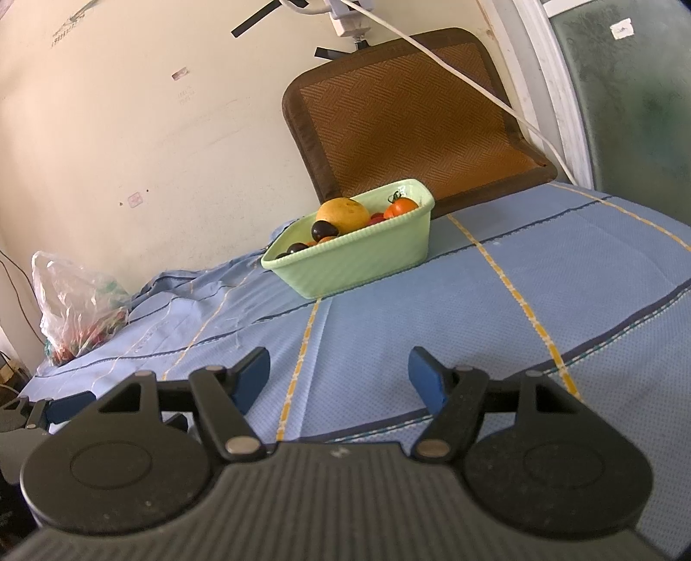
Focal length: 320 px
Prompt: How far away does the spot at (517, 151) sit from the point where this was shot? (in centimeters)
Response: 44.6

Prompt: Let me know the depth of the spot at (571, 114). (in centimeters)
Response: 32.9

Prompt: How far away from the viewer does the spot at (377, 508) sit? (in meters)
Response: 0.042

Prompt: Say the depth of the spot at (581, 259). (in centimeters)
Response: 18.5

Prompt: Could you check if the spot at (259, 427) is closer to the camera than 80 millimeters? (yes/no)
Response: No.

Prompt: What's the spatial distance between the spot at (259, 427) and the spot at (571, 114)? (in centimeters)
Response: 52.7

